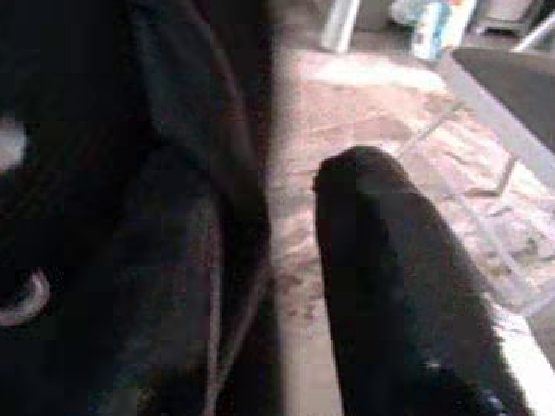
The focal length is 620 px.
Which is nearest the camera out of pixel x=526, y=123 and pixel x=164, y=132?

Pixel x=164, y=132.

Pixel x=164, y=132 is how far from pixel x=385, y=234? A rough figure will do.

Roughly 4cm.

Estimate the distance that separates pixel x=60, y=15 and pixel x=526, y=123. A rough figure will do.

Roughly 97cm.

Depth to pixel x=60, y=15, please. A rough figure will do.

Roughly 8cm.

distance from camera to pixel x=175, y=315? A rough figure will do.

Roughly 6cm.

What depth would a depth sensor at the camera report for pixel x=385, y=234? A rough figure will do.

Roughly 7cm.

